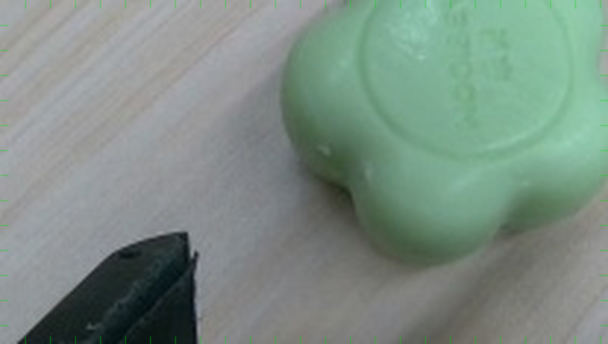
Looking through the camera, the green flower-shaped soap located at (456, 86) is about 4.4 in away.
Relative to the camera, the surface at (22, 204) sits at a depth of 5.8 in.
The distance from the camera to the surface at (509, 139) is 4.2 in.
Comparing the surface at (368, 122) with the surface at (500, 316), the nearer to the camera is the surface at (368, 122).
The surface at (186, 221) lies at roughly 5.7 in from the camera.
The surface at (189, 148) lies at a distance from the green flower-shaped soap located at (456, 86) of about 2.6 in.
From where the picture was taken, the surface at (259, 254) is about 5.5 in away.
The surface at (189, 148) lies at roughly 5.9 in from the camera.
